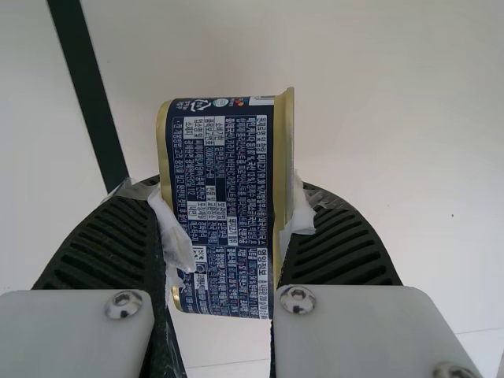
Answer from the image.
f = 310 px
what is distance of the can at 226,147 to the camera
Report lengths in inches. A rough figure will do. ~4 inches
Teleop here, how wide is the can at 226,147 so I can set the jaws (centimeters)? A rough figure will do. ~4 centimeters
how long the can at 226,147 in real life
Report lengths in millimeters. ~78 millimeters
